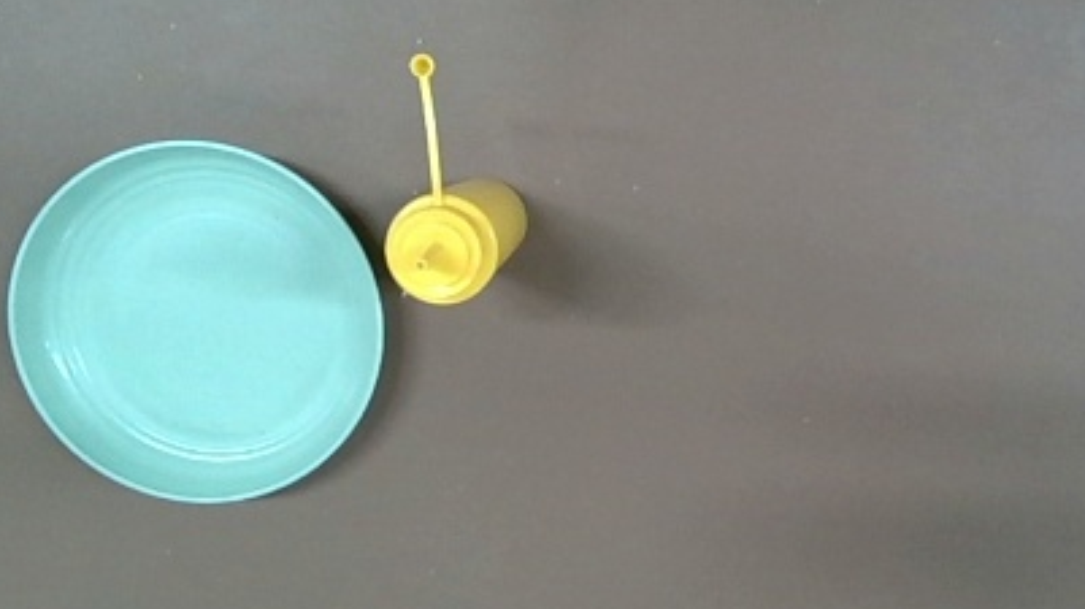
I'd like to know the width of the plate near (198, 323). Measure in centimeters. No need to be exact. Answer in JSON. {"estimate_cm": 20}
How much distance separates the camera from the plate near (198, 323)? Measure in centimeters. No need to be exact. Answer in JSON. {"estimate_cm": 58}
